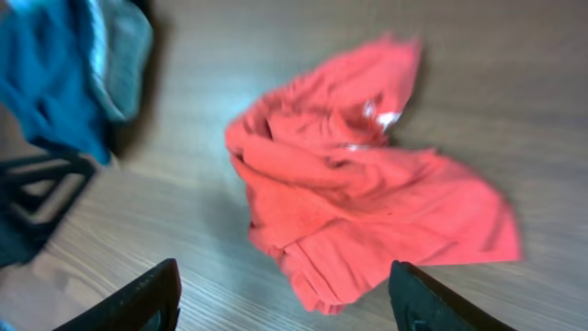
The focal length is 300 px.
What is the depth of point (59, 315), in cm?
57.8
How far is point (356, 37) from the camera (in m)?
0.359
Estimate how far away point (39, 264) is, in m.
0.615
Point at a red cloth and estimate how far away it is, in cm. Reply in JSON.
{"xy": [362, 203], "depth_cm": 30.0}
